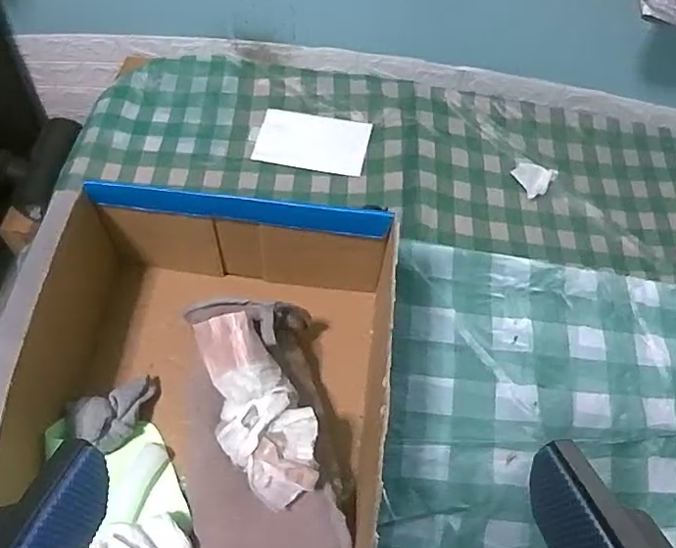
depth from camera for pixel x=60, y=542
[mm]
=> 90 millimeters
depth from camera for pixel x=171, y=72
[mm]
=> 1077 millimeters
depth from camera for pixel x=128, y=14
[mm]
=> 1031 millimeters
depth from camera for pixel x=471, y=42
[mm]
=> 1005 millimeters
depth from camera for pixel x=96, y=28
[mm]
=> 1068 millimeters
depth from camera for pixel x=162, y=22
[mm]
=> 1048 millimeters
